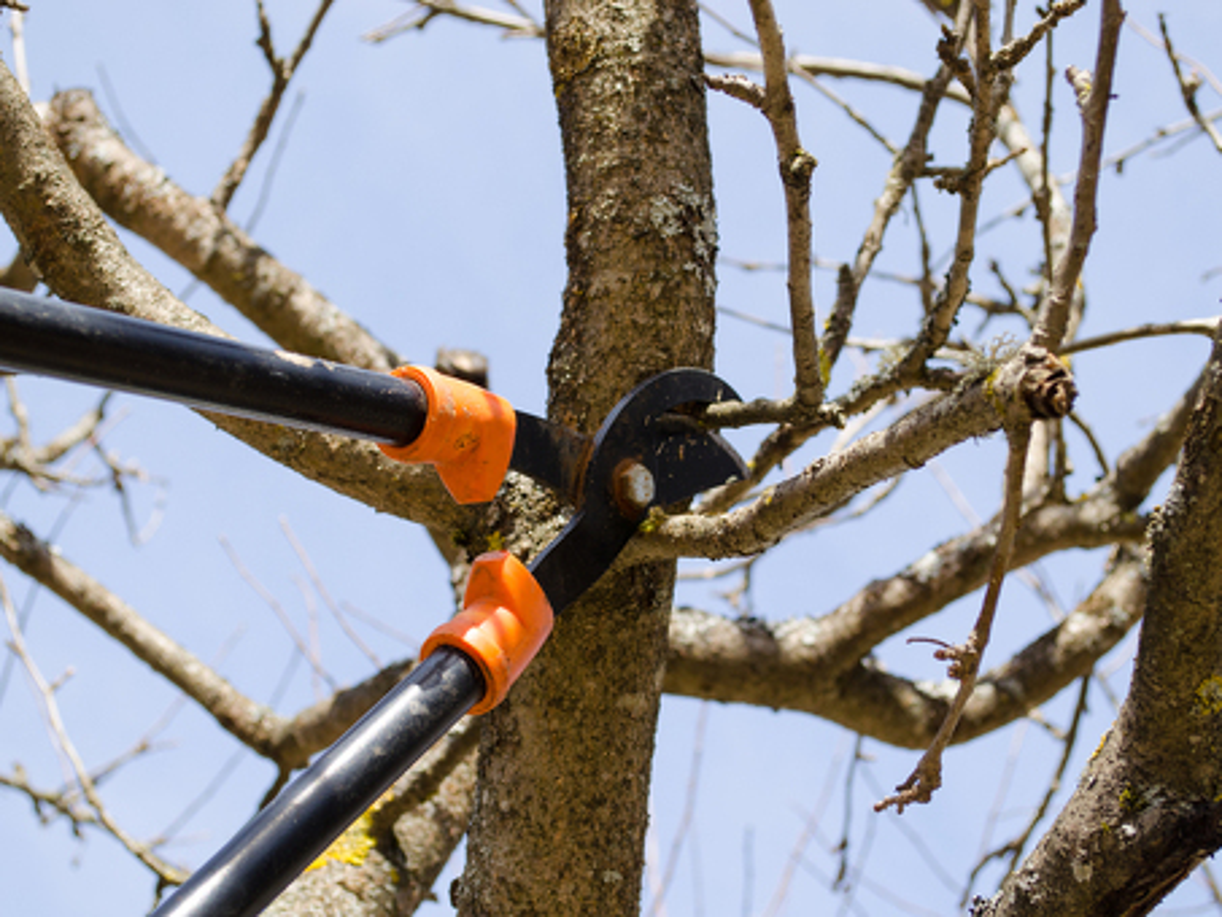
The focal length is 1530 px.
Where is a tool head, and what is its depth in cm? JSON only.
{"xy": [637, 476], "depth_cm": 61.7}
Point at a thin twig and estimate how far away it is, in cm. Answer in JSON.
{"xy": [975, 640], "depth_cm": 51.1}
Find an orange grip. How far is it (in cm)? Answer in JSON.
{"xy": [497, 624], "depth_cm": 56.8}
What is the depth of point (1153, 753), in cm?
55.1
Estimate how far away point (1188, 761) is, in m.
0.55
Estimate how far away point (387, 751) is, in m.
0.53
